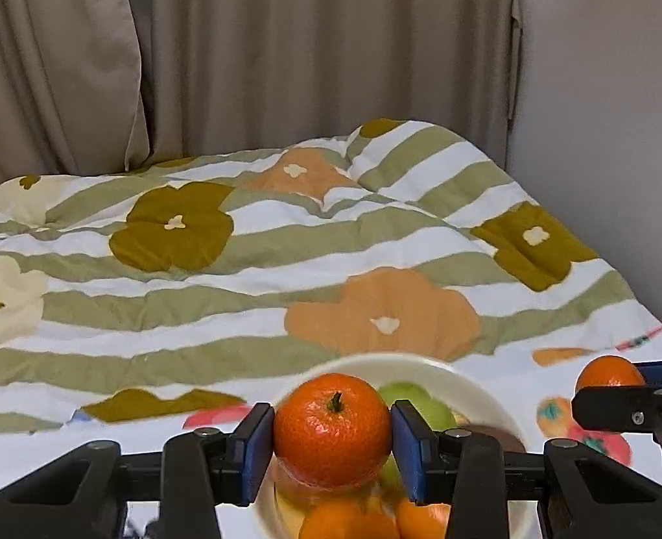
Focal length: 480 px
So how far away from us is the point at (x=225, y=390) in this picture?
It's 62.6 cm away.

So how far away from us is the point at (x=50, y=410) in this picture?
It's 59.2 cm away.

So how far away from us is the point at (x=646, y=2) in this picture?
It's 74.6 cm away.

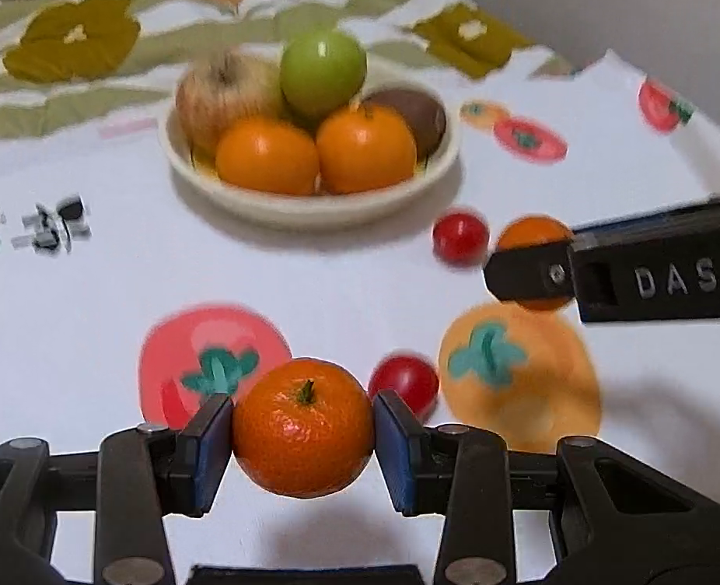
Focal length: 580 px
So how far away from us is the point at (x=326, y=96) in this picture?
It's 33.1 cm away.

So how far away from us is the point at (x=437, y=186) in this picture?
It's 38.3 cm away.

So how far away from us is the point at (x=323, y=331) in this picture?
It's 29.5 cm away.

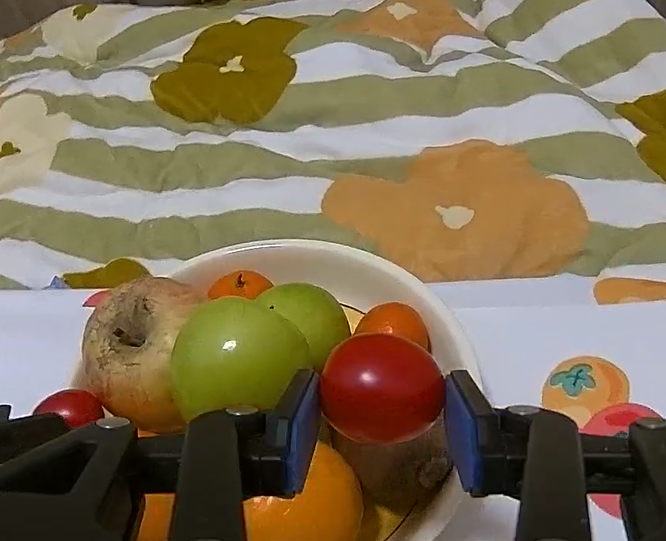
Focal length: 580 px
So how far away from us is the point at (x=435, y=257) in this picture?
It's 58.9 cm away.

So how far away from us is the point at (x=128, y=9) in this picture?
It's 108.5 cm away.

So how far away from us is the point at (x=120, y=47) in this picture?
It's 104.8 cm away.

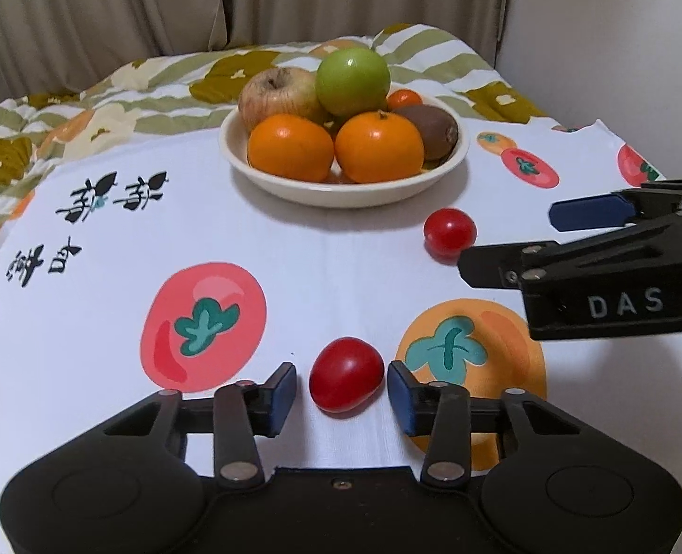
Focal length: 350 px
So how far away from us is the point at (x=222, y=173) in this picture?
It's 27.4 cm away.

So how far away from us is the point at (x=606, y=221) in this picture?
It's 14.2 cm away.

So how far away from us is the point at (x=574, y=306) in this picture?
It's 8.4 cm away.

